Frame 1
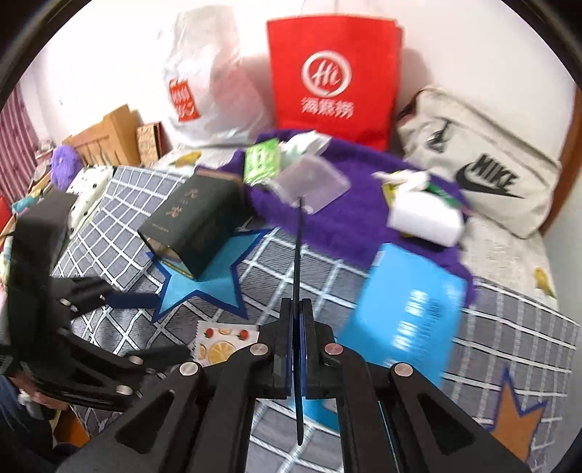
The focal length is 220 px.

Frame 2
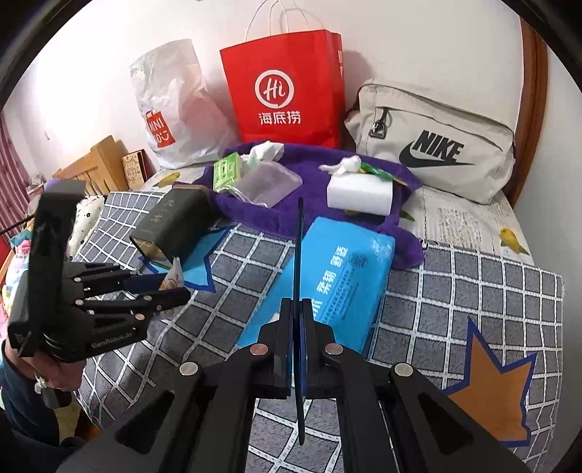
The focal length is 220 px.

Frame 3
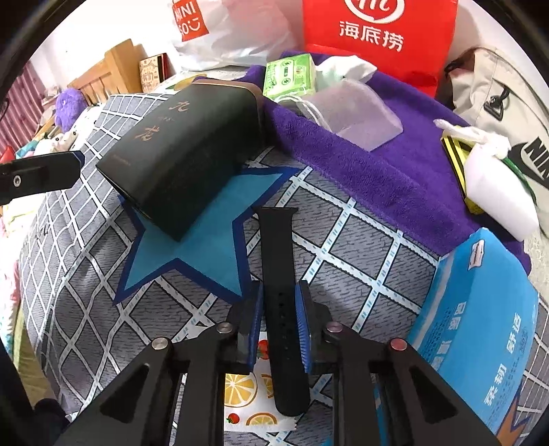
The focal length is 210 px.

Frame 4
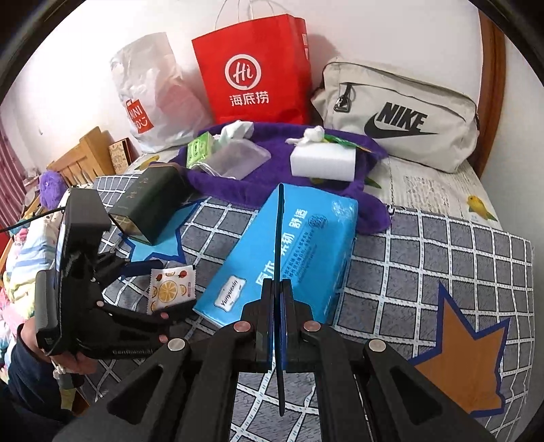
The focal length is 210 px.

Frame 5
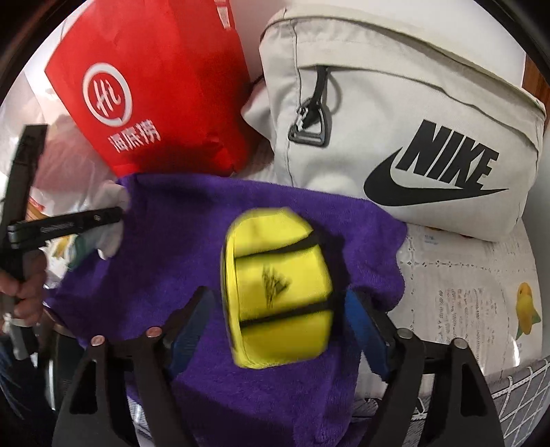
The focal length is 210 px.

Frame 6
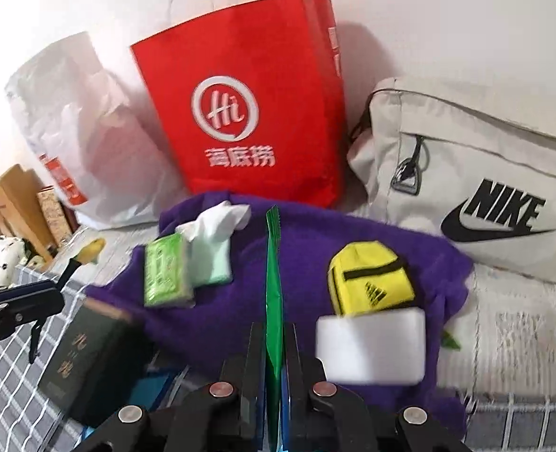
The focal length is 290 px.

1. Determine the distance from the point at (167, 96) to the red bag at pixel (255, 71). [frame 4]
roughly 21.3 cm
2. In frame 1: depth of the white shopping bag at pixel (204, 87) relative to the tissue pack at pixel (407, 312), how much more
roughly 16.3 cm
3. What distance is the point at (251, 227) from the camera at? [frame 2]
roughly 31.6 cm
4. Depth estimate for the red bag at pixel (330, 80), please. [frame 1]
roughly 29.8 cm
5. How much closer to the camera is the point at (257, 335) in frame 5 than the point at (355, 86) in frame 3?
5.3 cm
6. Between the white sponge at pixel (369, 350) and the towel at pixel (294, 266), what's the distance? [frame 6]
roughly 15.2 cm
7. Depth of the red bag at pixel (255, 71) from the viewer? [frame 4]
roughly 33.1 cm
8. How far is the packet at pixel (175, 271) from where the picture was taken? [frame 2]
roughly 19.3 cm
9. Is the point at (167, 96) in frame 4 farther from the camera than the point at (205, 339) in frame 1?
yes
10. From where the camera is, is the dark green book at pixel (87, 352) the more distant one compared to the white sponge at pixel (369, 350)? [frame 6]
yes
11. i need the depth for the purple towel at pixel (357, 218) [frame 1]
roughly 28.0 cm
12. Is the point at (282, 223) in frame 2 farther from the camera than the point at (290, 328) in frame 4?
yes
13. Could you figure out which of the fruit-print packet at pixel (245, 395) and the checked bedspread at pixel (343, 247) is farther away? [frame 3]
the checked bedspread
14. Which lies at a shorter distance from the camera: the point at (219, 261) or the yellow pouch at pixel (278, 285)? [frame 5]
the yellow pouch at pixel (278, 285)
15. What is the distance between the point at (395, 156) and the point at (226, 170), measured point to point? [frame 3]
roughly 15.1 cm
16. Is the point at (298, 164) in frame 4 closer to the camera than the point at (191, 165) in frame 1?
yes
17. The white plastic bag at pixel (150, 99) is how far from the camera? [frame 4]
roughly 34.1 cm
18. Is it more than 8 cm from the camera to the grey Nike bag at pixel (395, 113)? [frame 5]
yes
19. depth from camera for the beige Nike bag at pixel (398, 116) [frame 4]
roughly 28.0 cm
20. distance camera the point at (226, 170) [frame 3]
roughly 15.0 cm
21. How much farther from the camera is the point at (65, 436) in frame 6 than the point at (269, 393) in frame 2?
12.4 cm
